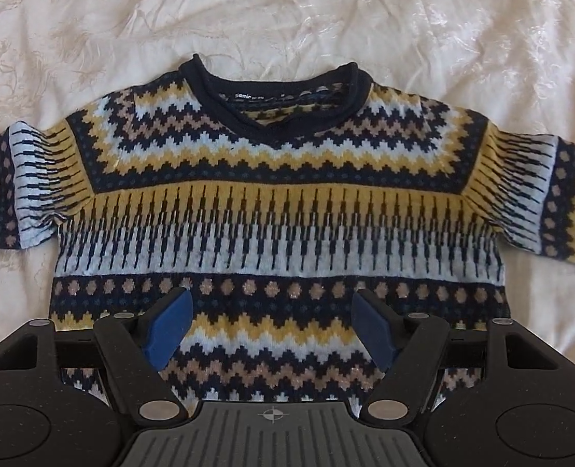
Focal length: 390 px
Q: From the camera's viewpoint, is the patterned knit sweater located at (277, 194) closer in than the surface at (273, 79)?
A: Yes.
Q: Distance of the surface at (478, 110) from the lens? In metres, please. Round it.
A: 0.38 m.
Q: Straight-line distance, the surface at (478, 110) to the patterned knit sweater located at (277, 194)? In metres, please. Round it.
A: 0.25 m.
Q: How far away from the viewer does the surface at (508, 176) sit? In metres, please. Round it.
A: 0.34 m.
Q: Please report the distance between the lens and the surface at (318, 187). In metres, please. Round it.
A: 0.34 m.
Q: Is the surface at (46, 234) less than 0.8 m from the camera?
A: Yes.
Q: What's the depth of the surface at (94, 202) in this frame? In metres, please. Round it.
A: 0.34 m.
